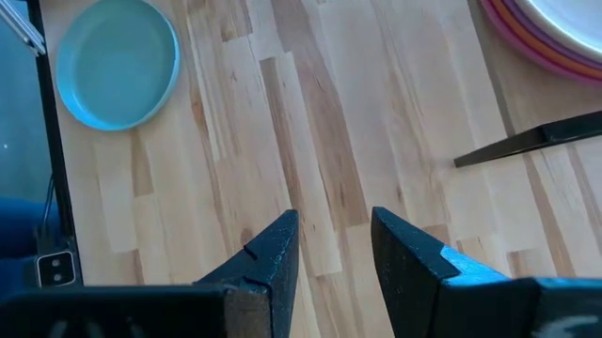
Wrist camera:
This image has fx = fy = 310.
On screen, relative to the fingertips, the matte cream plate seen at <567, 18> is higher.
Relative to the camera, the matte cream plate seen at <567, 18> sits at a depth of 17 cm.
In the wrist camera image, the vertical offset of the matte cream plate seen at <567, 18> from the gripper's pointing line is 8 cm up.
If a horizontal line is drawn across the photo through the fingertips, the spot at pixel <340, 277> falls below it.
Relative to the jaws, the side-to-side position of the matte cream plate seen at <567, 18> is 13 cm right.
